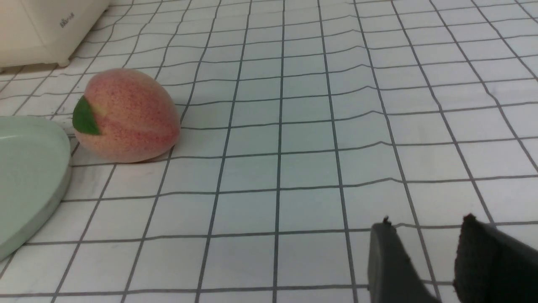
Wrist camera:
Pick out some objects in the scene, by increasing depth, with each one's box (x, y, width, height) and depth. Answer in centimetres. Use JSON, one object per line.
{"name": "pink peach", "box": [75, 69, 105, 94], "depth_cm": 28.9}
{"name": "pale green plate", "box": [0, 117, 71, 144], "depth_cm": 34.5}
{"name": "white plastic box", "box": [0, 0, 111, 70], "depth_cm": 41.4}

